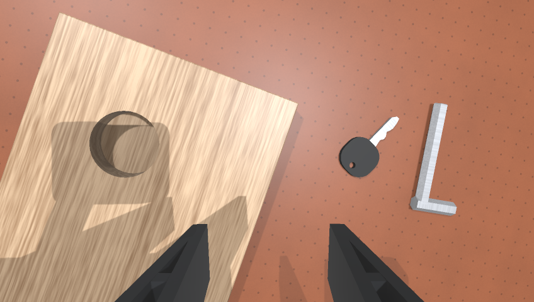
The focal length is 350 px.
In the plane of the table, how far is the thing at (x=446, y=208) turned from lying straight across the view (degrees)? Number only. 79
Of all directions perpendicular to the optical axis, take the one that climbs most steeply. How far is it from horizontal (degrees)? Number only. 9
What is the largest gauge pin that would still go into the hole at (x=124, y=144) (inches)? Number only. 1.4
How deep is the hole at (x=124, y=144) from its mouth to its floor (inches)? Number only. 0.7
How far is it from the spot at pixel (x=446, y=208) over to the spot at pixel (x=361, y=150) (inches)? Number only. 2.7
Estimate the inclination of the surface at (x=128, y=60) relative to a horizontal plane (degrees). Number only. 0
